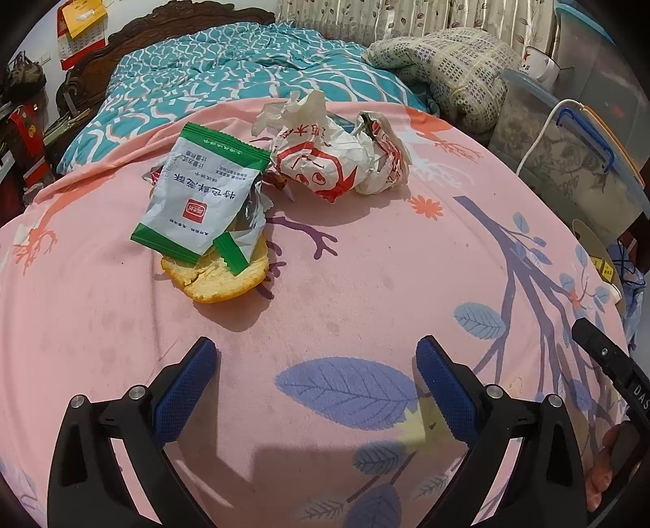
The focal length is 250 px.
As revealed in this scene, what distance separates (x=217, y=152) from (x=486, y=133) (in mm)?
641

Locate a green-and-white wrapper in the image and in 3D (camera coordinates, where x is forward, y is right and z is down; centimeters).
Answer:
[203,195], at (13.4, -6.9, -4.6)

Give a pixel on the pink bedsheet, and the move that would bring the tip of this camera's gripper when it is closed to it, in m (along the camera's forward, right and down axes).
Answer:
(366, 264), offset (0.026, 0.031, -0.039)

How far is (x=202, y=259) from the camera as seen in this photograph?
5.25 inches

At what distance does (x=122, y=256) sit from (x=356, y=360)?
174 mm

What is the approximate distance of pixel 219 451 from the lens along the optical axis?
0.086 metres

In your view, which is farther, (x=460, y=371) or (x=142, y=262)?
(x=142, y=262)

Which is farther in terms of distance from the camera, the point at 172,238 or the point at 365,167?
the point at 365,167

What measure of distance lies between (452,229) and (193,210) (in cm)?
19.6

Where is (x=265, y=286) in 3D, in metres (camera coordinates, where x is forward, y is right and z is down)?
(0.140, -0.030, 0.008)

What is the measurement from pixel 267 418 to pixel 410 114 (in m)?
0.479

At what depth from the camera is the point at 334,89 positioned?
40.4 cm

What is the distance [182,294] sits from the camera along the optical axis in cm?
13.1

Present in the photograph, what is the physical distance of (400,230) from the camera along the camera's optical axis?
0.179 meters

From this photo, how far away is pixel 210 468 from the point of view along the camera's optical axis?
79mm

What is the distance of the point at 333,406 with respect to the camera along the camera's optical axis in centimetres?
10.5

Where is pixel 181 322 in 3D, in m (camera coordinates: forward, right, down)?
(0.121, -0.076, 0.028)

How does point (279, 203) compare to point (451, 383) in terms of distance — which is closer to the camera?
point (451, 383)

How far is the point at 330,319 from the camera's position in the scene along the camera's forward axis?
0.132m
